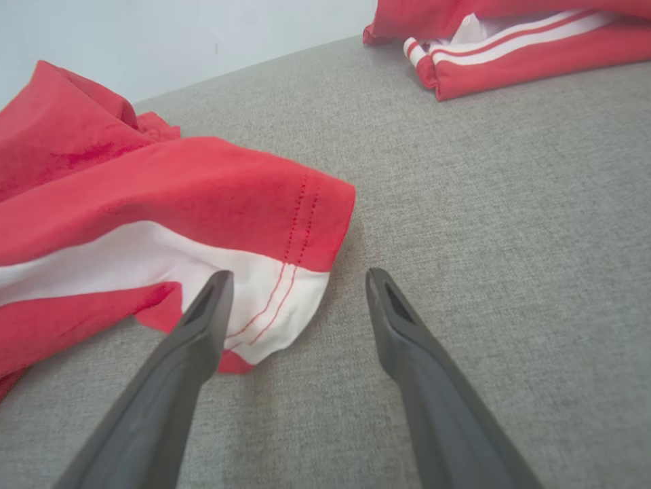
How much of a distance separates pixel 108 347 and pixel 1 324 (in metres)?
0.044

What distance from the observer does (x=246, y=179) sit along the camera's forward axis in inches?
4.68

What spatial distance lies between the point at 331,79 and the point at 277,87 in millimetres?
47

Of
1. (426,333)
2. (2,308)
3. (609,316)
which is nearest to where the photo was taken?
(426,333)

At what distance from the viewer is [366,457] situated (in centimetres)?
9.4

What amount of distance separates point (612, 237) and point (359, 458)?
0.397 ft

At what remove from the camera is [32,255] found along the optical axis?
12.1 cm

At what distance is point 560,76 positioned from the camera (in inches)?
8.04

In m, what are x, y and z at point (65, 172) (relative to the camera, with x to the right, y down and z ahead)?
(-0.130, -0.036, 0.163)

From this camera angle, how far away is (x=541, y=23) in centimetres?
21.3

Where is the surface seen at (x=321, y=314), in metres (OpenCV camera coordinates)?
(-0.002, 0.027, 0.126)

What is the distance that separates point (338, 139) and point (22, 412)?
20.0cm

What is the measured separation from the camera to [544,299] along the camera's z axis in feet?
0.379

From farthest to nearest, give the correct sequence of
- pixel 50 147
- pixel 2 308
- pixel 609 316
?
pixel 50 147 → pixel 2 308 → pixel 609 316

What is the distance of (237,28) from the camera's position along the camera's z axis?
50.6cm

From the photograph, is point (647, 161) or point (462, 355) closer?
point (462, 355)

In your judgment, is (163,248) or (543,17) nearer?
(163,248)

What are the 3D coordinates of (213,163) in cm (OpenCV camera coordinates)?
(-4.2, -3.1, 12.8)

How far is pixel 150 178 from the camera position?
0.420 ft

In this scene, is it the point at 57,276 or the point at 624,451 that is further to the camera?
the point at 57,276

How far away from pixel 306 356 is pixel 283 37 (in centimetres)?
53.4

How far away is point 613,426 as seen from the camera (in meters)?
0.088

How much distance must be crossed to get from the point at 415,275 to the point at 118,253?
11.9 centimetres
